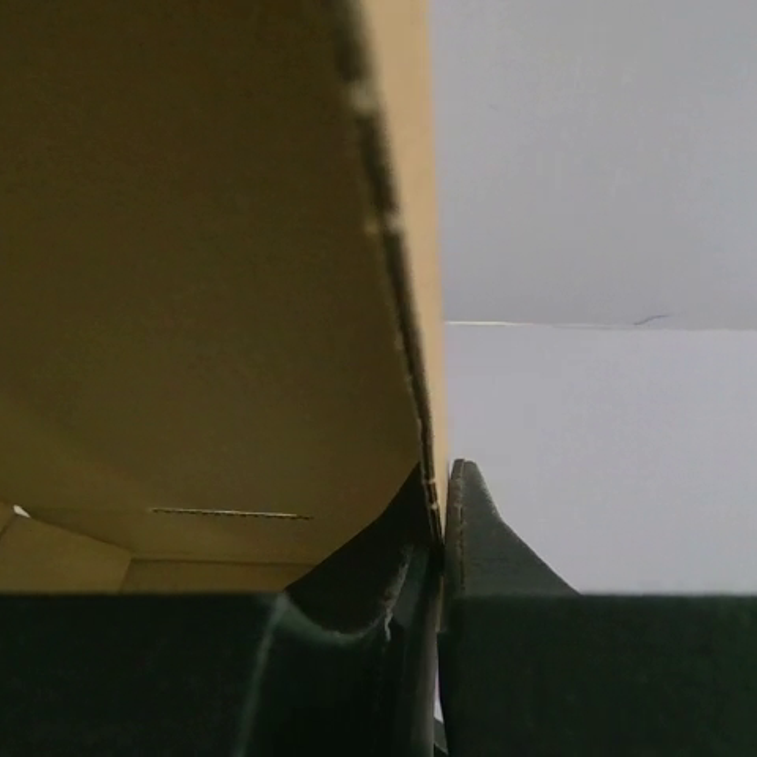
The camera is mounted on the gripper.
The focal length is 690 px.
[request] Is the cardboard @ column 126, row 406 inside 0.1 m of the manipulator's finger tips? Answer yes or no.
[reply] Yes.
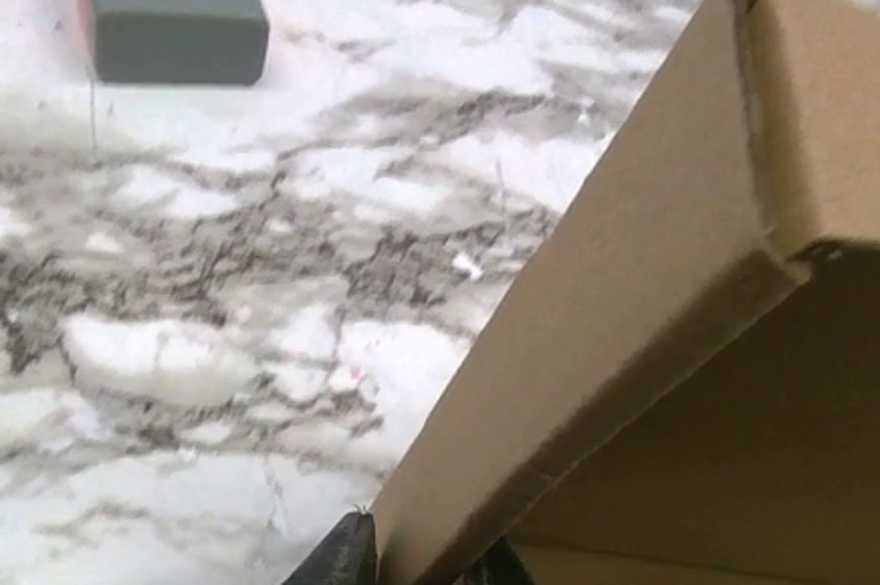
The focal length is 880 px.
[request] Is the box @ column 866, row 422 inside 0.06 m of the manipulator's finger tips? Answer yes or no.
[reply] No.
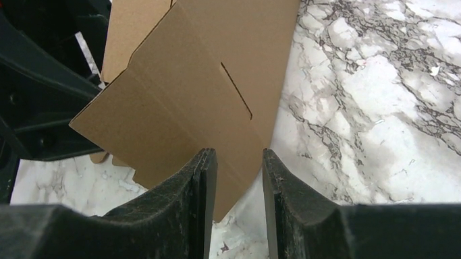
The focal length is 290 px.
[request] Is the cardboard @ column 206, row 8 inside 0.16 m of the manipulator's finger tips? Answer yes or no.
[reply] Yes.
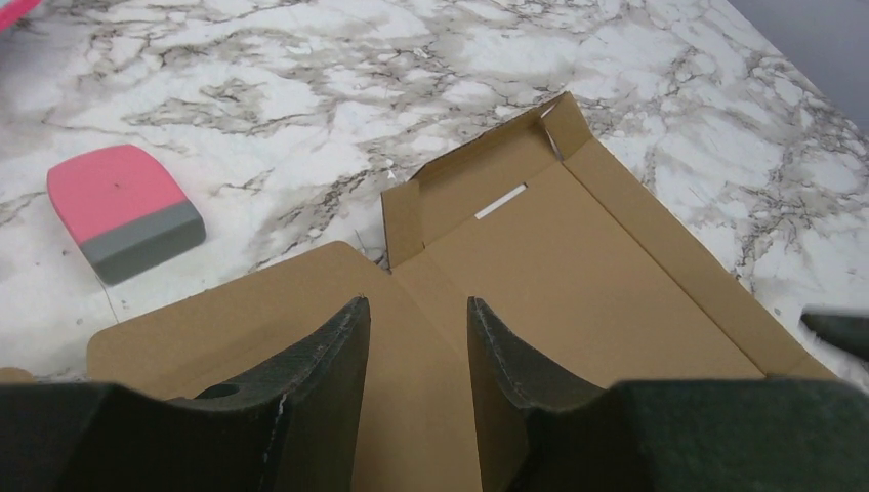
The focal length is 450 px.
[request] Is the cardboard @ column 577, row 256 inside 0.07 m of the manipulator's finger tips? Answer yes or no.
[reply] No.
